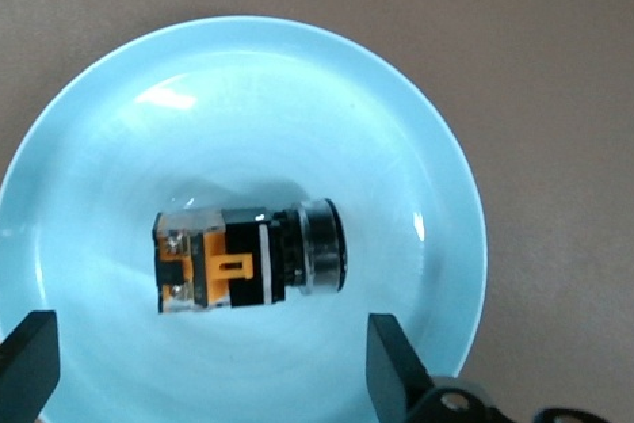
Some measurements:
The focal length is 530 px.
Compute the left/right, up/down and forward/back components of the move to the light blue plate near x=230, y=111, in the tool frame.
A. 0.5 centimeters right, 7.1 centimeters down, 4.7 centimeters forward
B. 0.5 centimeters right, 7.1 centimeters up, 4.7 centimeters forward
B.
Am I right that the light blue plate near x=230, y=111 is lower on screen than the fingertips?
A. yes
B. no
B.
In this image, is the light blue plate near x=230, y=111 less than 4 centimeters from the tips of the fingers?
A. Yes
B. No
B.
